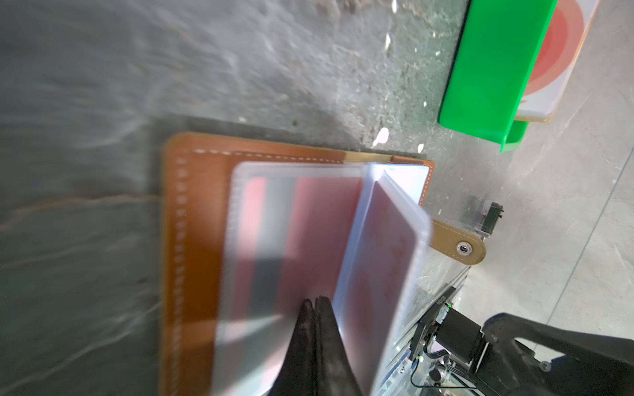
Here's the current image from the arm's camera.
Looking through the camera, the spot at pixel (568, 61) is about 4.8 in away.
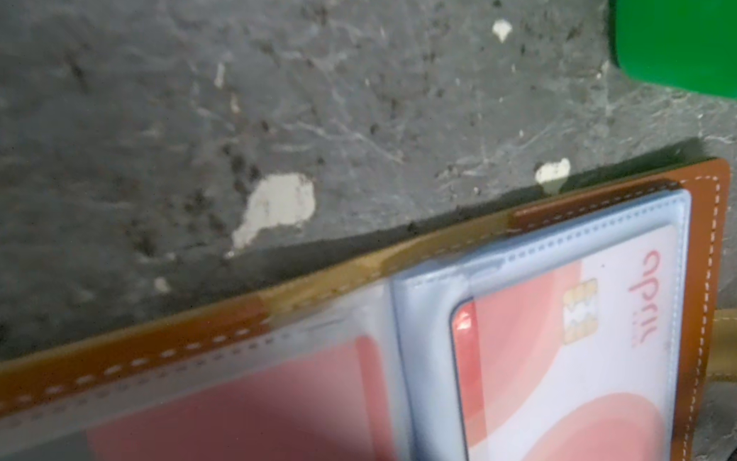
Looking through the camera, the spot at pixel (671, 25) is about 2.8 in away.
